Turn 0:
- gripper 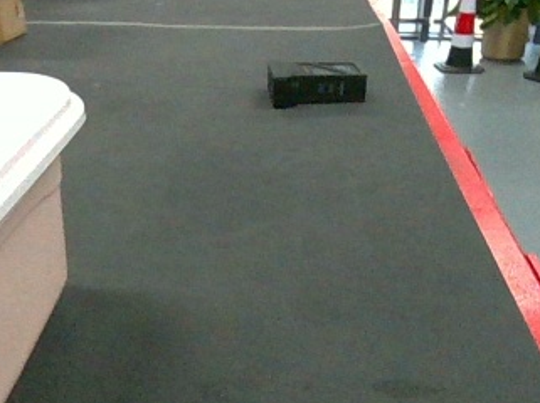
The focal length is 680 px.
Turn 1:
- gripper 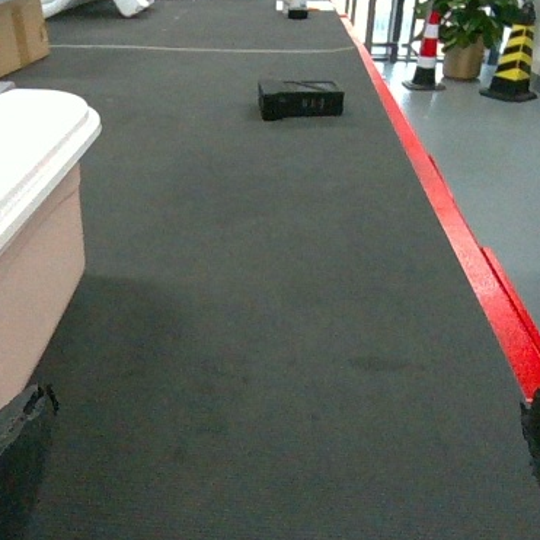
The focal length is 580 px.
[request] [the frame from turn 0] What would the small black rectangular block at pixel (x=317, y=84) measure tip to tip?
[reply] Looks like 14.8 centimetres.
